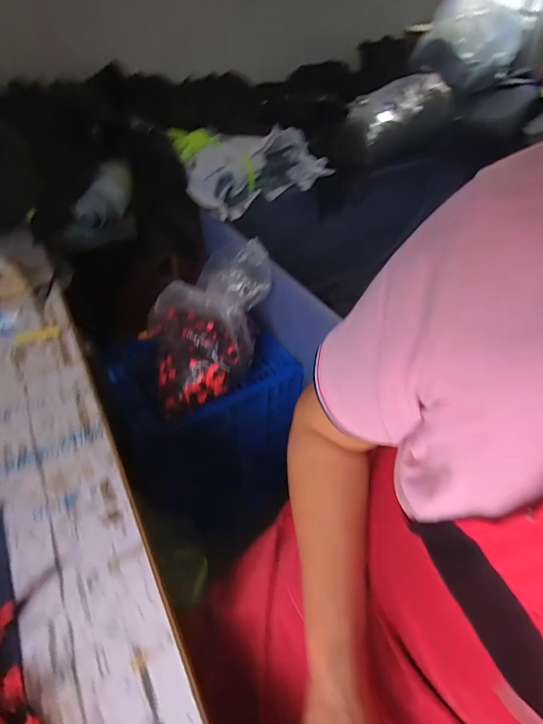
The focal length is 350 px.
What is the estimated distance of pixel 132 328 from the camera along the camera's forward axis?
1.234 m

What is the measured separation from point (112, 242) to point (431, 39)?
1695 mm

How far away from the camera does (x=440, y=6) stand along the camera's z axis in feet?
5.569

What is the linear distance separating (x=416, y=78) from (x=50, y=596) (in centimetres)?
187.5

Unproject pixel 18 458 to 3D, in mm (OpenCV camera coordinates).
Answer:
(-323, 123, 452)

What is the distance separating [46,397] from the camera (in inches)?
21.05

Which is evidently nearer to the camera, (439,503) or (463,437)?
(463,437)

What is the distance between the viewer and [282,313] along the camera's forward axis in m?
0.829

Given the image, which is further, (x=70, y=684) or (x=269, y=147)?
(x=269, y=147)

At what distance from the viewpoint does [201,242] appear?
3.326 feet

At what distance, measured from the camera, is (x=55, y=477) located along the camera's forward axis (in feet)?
1.455

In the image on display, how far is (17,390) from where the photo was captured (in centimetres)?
53.3

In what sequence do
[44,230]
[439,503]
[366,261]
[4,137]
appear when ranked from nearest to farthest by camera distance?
[439,503] → [4,137] → [44,230] → [366,261]

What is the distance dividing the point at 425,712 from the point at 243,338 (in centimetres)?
60.3

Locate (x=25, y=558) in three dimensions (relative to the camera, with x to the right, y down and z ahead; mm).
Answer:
(-262, 209, 376)

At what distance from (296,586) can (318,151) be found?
1184mm

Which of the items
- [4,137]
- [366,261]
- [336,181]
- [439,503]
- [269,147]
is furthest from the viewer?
[366,261]

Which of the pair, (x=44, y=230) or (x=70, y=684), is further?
(x=44, y=230)

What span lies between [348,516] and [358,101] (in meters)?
1.557

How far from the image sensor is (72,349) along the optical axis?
1.960 ft

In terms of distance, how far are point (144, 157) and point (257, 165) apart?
32.0 centimetres

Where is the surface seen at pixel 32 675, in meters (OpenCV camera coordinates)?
(-0.211, 0.278, 0.313)

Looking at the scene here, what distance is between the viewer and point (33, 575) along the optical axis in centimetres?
36.6
